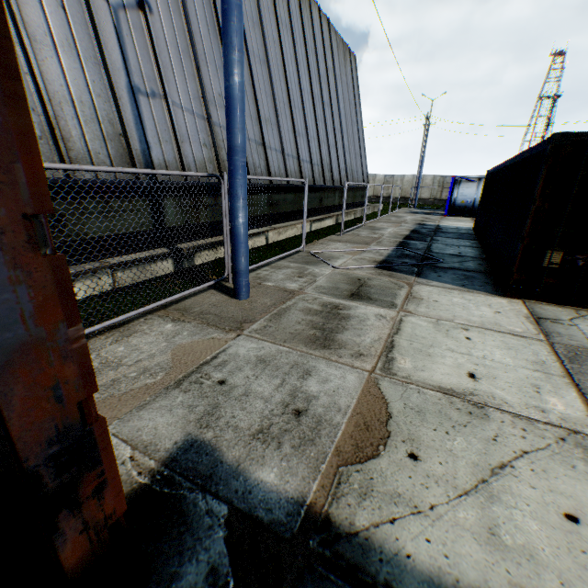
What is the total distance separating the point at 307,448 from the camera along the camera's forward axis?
244 cm

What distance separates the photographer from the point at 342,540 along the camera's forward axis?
182 centimetres

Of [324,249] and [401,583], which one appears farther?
[324,249]

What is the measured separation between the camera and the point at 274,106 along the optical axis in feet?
39.4

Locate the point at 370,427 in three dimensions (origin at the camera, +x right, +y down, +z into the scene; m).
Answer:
(0.70, 1.22, 2.68)

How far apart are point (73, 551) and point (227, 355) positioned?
2.51m

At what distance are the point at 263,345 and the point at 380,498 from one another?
2.27 metres

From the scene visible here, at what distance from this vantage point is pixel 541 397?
314cm

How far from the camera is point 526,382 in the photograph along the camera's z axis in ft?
11.1

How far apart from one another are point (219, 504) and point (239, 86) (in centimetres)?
506

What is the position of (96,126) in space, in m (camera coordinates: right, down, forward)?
(-4.01, -3.40, 5.96)

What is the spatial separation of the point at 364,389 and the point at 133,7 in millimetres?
9509

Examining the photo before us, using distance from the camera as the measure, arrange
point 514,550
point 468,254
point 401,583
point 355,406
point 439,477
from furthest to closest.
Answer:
point 468,254
point 355,406
point 439,477
point 514,550
point 401,583

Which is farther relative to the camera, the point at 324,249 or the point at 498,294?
the point at 324,249

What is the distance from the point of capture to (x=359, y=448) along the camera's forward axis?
2457 mm

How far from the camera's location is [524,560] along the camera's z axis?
1.75 metres

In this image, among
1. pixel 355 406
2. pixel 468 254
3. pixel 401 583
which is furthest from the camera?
pixel 468 254

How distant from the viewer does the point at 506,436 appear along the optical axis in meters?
2.62

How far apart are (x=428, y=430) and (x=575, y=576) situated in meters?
1.12

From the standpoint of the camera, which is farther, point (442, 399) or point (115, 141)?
point (115, 141)

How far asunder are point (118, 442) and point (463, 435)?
2.98 metres

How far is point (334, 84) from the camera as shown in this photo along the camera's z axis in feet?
60.7

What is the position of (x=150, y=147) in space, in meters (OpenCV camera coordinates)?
(-3.43, -3.49, 7.01)
